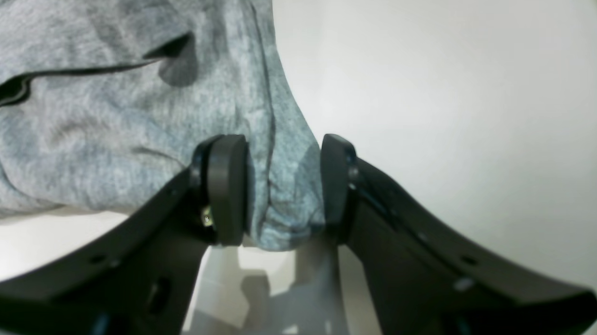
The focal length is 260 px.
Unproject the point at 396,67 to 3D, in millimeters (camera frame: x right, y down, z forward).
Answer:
(45, -46, 119)

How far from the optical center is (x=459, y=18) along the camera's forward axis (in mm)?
120

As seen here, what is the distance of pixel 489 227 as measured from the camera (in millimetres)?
117

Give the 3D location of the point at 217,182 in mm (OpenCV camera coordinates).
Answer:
(-25, 5, 81)

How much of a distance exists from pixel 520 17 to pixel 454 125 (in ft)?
0.195

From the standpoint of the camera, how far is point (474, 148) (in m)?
0.118

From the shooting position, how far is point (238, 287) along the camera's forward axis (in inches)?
4.75

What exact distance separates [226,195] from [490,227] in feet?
0.383

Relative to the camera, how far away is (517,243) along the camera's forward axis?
0.117 metres

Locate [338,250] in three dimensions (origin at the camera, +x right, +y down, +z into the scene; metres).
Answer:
(0.019, 0.038, 0.120)

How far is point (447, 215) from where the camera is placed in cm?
11.8

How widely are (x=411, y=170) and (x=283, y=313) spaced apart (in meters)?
0.088

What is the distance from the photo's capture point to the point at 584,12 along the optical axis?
118 mm

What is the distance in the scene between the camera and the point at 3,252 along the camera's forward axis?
126 millimetres

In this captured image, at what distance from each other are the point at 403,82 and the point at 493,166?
0.056 m

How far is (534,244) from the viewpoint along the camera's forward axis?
0.382 feet

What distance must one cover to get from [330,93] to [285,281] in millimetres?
90
